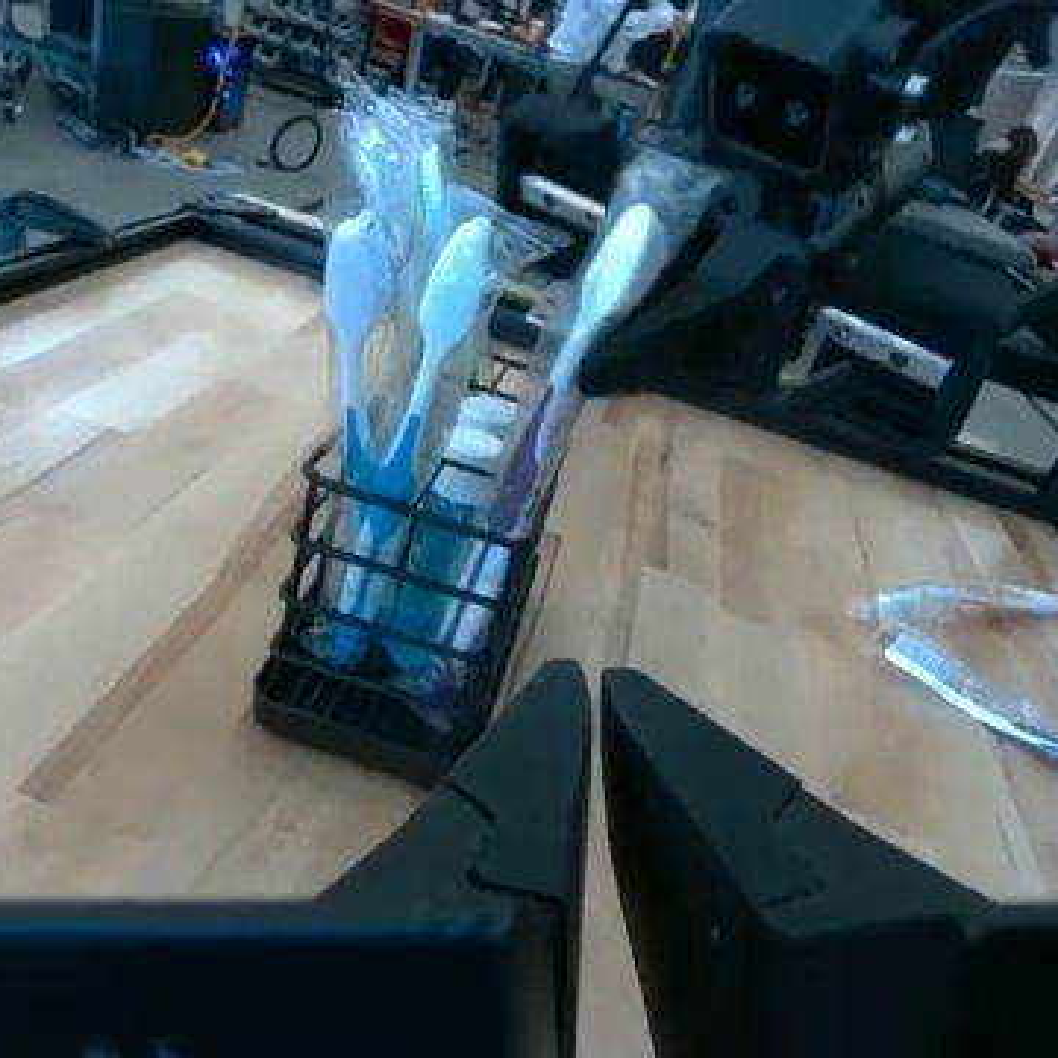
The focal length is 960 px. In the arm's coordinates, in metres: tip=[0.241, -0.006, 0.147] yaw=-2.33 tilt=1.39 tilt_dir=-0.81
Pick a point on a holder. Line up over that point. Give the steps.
Holder: at (495, 559)
Spot straight below the gripper: below the picture
Error right in the picture ~ 0.009 m
Error up in the picture ~ 0.164 m
Picture right, in the arm's axes = (cos(yaw), sin(yaw)) = (cos(-2.33), sin(-2.33)) = (-0.688, -0.725)
Picture up, in the arm's axes = (-sin(yaw), cos(yaw)) = (0.725, -0.688)
Move = error right * picture right + error up * picture up = 0.009 * (-0.688, -0.725) + 0.164 * (0.725, -0.688) = (0.113, -0.119) m
Goal = tip + move = (0.241, -0.006) + (0.113, -0.119) = (0.354, -0.125) m
Distance to move = sqrt(0.113**2 + (-0.119)**2) = 0.164 m
Lined up already (within 0.02 m)? 0.164 >= 0.02, so no
